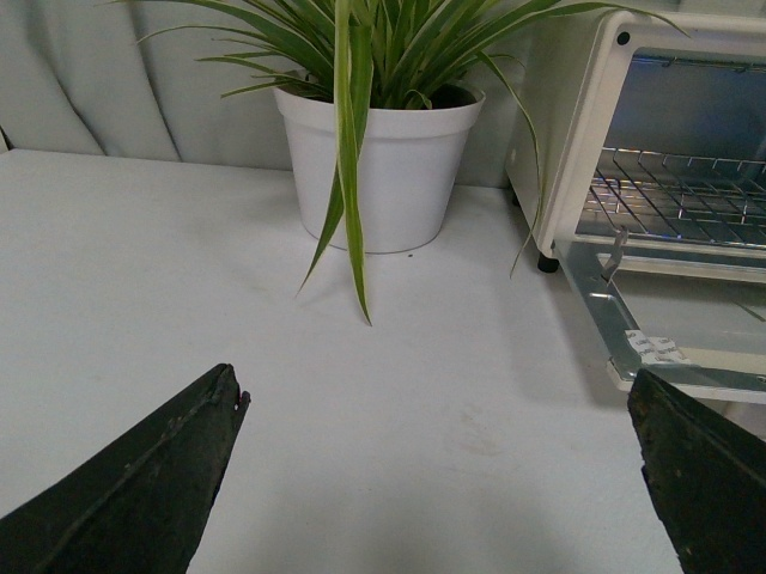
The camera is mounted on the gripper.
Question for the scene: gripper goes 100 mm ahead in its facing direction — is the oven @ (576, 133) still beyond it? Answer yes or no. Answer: yes
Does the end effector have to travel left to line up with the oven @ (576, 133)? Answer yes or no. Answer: no
